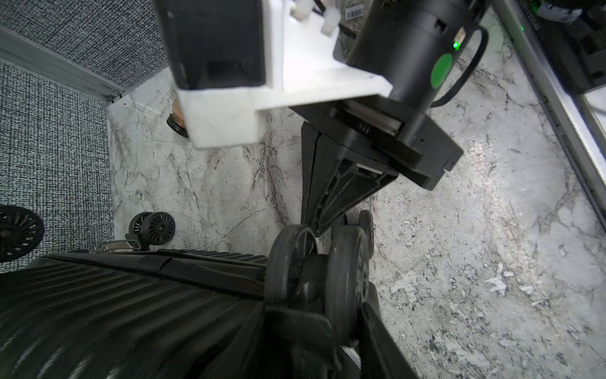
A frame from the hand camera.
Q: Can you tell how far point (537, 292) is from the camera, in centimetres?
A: 20.6 centimetres.
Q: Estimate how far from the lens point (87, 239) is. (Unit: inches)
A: 16.6 inches.
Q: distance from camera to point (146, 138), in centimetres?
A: 41.6 centimetres.
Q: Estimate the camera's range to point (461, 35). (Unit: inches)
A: 4.0 inches.
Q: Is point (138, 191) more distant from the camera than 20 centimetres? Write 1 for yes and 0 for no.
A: 1
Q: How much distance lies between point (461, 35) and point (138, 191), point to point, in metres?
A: 0.502 metres.
